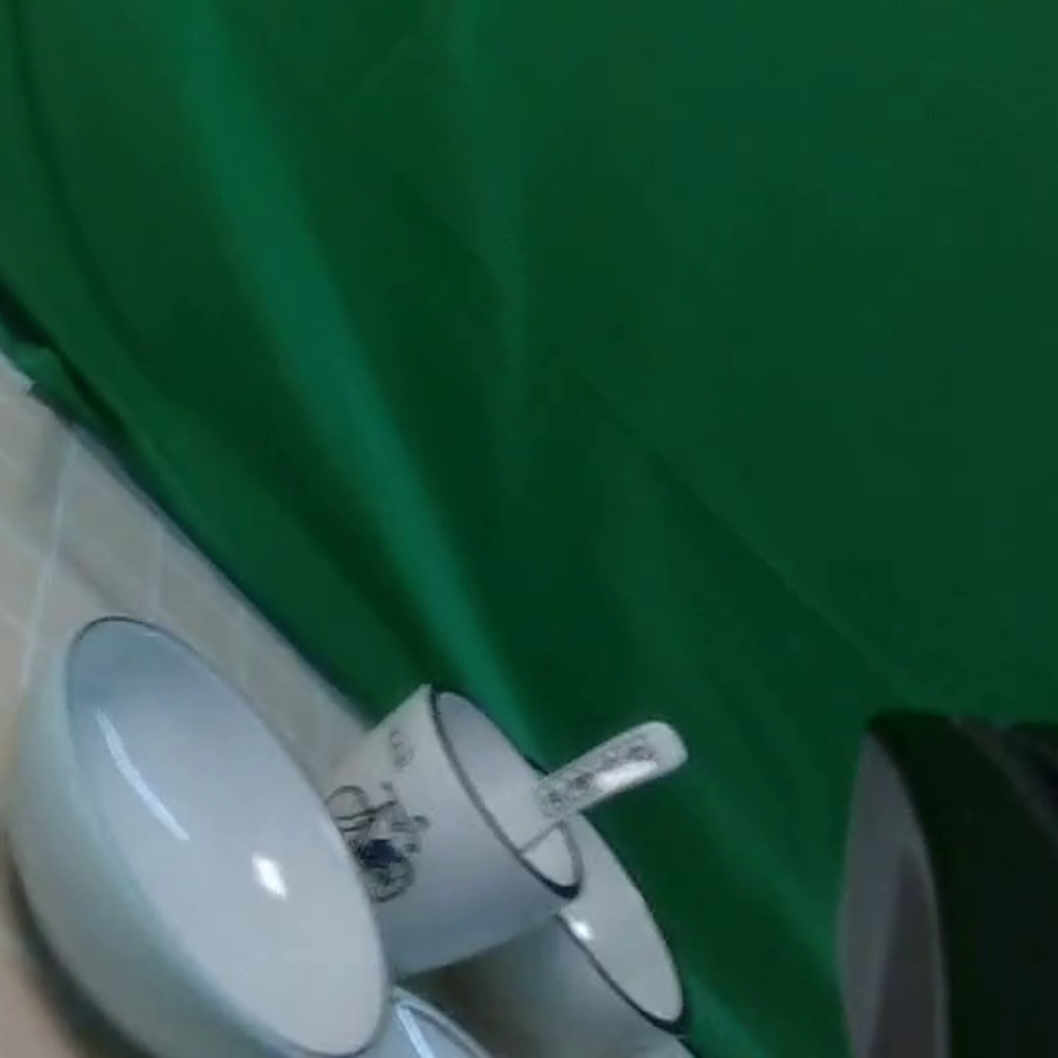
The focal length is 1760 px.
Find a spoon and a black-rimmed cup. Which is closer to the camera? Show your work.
Spoon: pixel (636, 753), depth ≈ 56.0 cm
Black-rimmed cup: pixel (437, 778), depth ≈ 50.3 cm
Comparison: 50.3 < 56.0
Closer: black-rimmed cup
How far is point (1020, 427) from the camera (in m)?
0.70
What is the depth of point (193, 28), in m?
0.62
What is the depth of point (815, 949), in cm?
79.1
